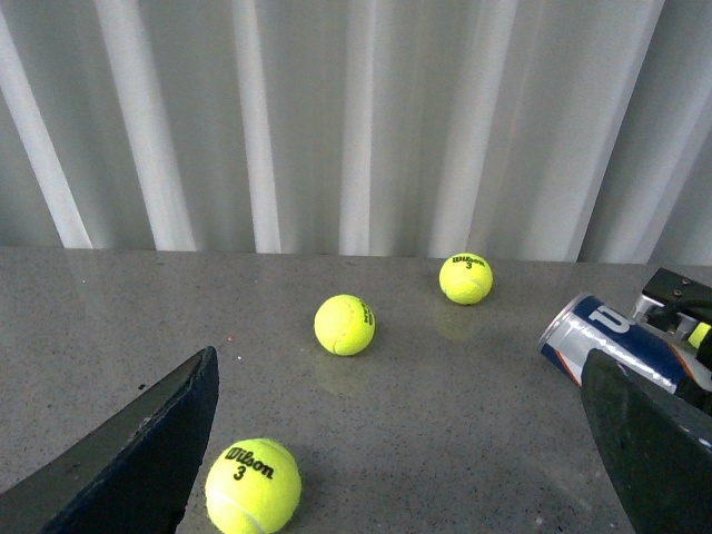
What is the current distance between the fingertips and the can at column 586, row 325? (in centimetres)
32.9

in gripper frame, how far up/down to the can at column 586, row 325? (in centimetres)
15.4 down

